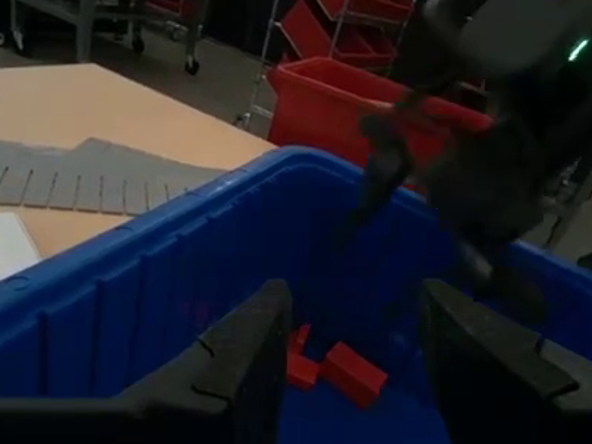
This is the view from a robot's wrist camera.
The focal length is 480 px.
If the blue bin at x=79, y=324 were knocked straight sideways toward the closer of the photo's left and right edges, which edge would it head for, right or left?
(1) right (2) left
2
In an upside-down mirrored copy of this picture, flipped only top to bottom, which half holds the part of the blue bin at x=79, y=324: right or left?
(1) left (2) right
1
